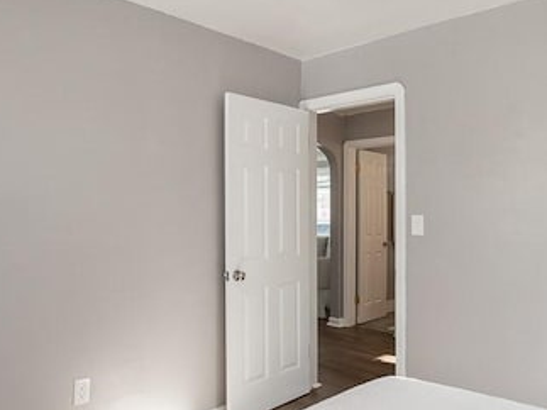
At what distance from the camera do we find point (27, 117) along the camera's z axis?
2276 mm

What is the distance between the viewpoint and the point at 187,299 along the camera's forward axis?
2.87 metres

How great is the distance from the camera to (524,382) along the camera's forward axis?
2500 millimetres

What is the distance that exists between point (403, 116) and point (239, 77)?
107cm

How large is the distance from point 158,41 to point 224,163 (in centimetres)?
77

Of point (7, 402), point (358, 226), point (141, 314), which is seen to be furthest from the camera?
point (358, 226)

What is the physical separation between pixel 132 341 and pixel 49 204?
820 mm

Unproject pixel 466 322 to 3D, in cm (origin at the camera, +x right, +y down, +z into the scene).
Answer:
(110, 67, 273)

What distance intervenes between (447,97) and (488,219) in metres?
0.75

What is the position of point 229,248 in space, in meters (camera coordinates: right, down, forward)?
(-0.26, 0.26, 2.97)

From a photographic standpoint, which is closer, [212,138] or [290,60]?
[212,138]

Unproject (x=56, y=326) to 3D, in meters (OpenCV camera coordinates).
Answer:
(-1.00, 0.56, 2.33)

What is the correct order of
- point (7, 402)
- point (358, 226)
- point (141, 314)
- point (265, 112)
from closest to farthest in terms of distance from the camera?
point (7, 402)
point (141, 314)
point (265, 112)
point (358, 226)

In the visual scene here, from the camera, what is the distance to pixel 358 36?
3133mm

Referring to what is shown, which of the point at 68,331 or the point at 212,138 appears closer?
the point at 68,331

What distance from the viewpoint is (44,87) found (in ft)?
7.65

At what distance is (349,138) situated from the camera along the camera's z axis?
5560 millimetres

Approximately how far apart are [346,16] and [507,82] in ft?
3.15

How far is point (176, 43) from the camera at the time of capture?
285 centimetres

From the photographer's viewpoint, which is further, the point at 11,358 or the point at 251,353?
the point at 251,353

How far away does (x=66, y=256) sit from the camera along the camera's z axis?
7.80 ft

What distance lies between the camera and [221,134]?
3060 mm

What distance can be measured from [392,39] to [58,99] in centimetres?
198
